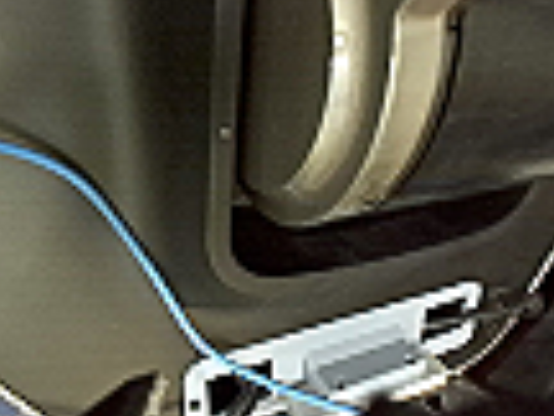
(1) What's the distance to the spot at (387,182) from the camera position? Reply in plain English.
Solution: About 5.7 in from the camera.
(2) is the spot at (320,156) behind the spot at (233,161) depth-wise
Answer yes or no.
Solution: No.
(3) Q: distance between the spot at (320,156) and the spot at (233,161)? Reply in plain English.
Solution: roughly 1.7 in
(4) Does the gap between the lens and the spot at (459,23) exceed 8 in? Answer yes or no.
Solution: No.
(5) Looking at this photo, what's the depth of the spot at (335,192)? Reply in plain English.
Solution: Somewhere near 5.7 in.
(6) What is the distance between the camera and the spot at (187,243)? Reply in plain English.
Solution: 7.9 in or so.
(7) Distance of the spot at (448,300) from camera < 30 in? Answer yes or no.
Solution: Yes.
